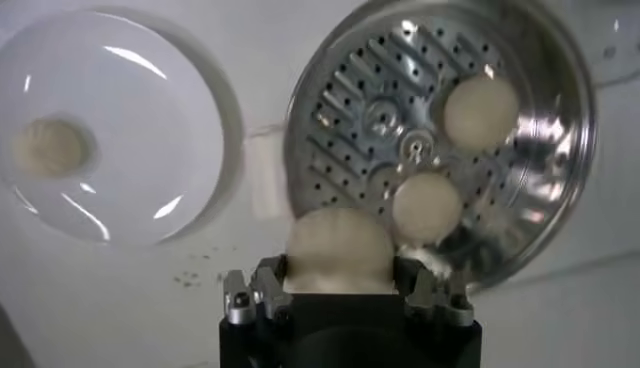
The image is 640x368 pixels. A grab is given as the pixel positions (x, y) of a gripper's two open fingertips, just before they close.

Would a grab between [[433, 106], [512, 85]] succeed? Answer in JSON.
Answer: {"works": true}

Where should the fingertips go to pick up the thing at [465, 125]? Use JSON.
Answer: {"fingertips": [[468, 156], [481, 70]]}

